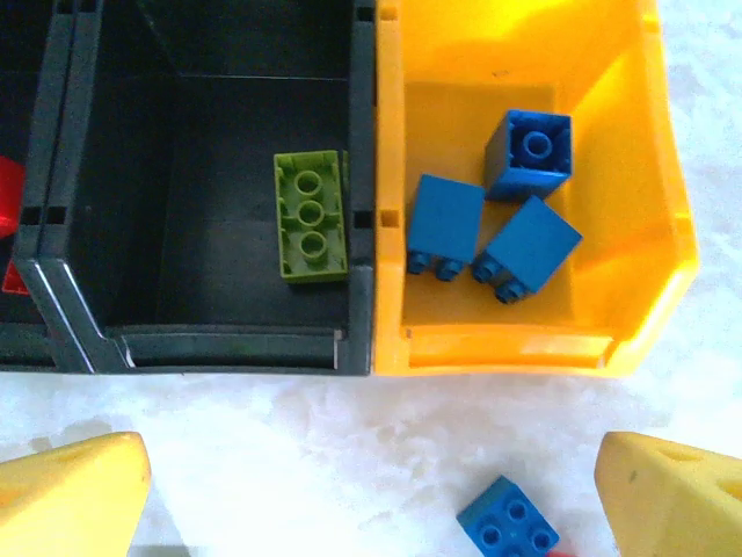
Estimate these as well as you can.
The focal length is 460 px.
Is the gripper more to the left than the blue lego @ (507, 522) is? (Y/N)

Y

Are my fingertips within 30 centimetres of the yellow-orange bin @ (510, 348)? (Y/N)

Y

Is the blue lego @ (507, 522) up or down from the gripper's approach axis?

down

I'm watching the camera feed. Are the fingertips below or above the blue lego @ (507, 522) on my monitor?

above

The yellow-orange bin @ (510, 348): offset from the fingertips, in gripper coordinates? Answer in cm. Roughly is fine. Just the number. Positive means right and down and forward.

(6, 4, 10)

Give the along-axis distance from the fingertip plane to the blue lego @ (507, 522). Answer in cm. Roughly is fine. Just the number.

7

